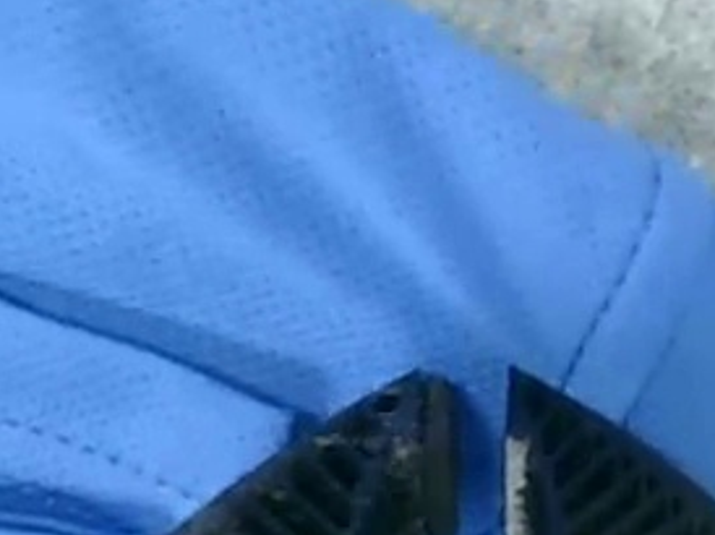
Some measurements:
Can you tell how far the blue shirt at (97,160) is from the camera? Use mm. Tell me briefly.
Looks like 118 millimetres.
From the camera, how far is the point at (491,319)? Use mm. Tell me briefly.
About 121 millimetres from the camera.
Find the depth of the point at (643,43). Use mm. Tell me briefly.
Roughly 116 millimetres from the viewpoint.
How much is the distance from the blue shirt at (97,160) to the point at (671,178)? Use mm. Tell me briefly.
Approximately 56 millimetres.
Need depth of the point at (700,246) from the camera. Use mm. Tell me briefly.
Looks like 118 millimetres.
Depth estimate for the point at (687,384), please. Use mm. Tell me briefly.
It's roughly 123 millimetres from the lens.
